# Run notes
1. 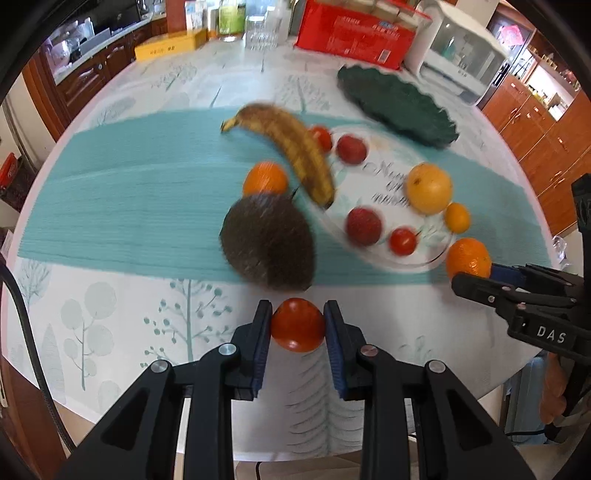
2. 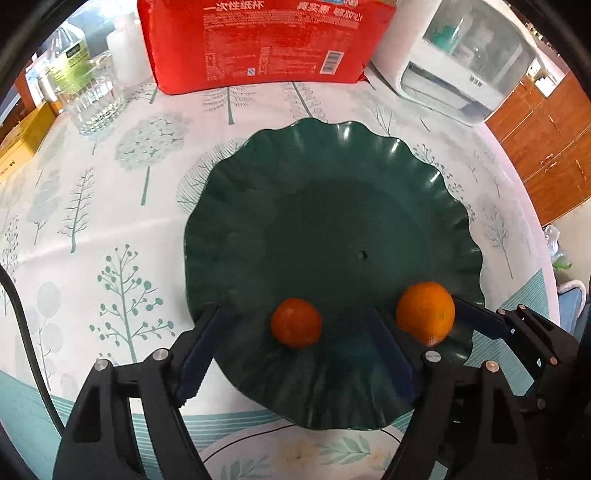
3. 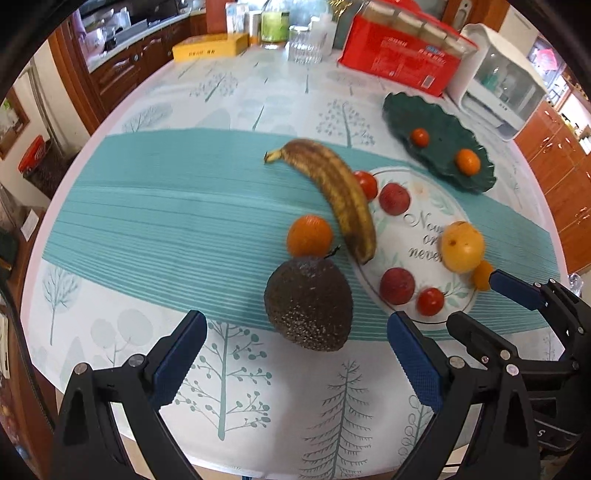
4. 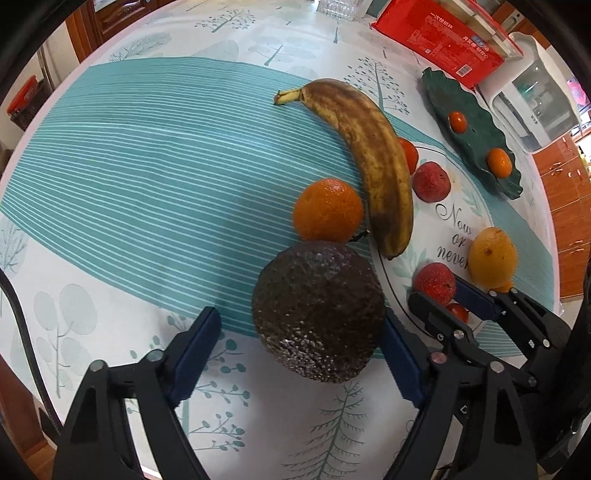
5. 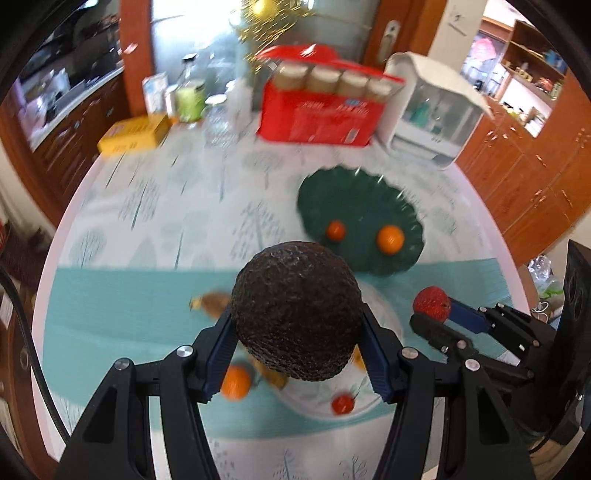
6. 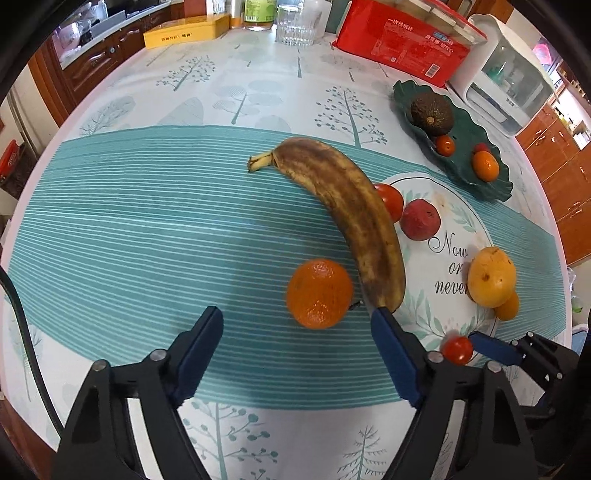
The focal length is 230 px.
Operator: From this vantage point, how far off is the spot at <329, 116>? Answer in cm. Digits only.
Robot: 22.0
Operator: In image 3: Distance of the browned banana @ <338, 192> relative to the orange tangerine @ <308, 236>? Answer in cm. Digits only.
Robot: 4.9
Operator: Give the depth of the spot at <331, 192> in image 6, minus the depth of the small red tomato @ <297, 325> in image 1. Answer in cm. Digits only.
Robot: 3.5
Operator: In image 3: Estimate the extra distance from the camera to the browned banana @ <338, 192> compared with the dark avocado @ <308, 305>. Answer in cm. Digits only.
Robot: 5.9
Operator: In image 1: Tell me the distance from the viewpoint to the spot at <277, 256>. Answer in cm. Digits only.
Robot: 12.6
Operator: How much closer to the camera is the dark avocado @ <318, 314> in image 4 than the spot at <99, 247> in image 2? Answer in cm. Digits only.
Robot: 5.3
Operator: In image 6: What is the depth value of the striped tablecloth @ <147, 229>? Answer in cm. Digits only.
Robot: 14.6
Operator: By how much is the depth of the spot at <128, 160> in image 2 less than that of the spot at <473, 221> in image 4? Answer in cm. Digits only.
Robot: 2.7
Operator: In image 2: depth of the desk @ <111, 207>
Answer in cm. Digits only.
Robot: 14.7
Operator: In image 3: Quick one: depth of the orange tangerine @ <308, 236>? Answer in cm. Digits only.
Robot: 17.5
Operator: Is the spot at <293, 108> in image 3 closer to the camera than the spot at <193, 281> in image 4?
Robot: nope
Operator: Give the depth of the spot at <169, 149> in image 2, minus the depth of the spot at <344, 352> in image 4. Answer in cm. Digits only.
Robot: 8.8
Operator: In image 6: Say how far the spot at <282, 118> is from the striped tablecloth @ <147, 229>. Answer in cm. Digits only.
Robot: 16.7
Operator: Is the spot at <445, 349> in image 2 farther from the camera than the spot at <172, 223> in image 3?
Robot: nope
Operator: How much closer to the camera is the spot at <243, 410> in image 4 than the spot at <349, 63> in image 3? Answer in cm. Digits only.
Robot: 27.1
